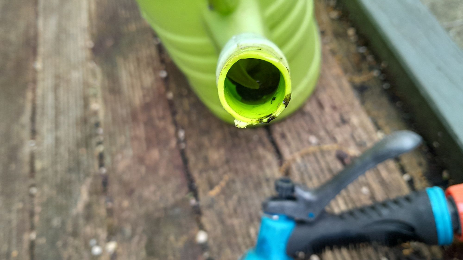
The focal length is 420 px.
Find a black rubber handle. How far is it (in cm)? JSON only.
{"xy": [368, 225], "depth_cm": 26.6}
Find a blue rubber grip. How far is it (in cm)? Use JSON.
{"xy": [440, 215], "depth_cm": 25.1}
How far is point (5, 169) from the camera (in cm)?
37.3
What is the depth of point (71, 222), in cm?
34.2
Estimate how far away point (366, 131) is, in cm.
33.7
